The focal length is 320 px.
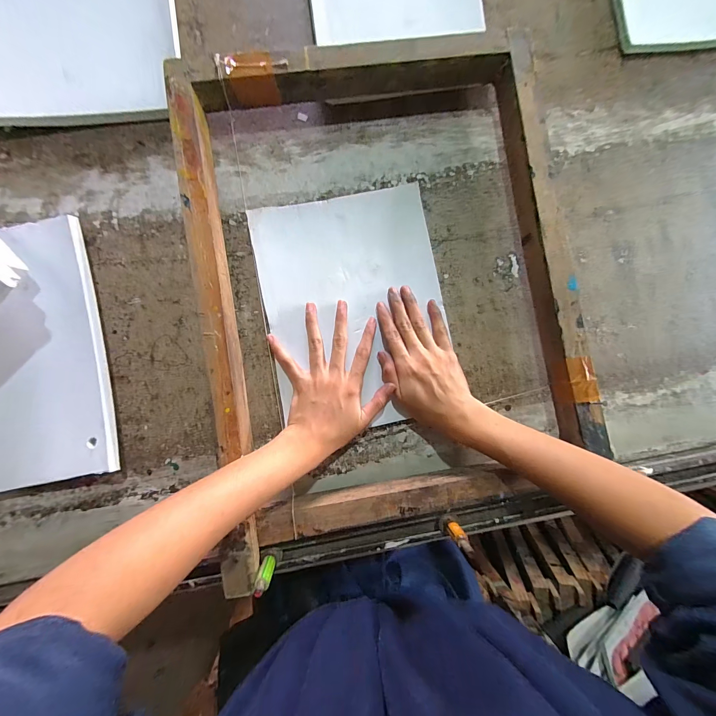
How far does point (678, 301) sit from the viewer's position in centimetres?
39.9

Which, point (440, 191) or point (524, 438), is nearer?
point (524, 438)

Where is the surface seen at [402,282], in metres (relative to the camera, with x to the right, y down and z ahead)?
(0.053, -0.088, 0.370)

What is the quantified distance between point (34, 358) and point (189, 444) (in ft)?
0.597

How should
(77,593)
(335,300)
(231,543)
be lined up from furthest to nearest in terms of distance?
(335,300) → (231,543) → (77,593)

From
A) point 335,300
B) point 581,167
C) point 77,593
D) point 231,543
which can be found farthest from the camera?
point 581,167

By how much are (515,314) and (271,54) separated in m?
0.395

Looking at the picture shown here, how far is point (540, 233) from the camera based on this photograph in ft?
1.142

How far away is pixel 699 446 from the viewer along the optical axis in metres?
0.386

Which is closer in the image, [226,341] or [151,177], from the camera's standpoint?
[226,341]

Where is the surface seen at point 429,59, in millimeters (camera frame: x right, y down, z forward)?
(82, -340, 360)

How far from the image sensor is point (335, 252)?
0.367m

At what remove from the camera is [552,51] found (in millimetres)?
419

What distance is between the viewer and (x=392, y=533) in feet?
1.109

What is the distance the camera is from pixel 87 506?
0.344m

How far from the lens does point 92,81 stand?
1.213 feet

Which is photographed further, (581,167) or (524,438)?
(581,167)

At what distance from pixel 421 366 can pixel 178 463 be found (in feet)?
0.954

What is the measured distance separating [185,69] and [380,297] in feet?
1.037

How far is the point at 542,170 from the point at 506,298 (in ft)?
0.461

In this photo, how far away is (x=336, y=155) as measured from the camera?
389mm

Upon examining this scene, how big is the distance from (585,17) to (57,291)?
0.727 m

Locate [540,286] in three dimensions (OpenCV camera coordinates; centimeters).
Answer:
(20.7, -8.1, 35.8)
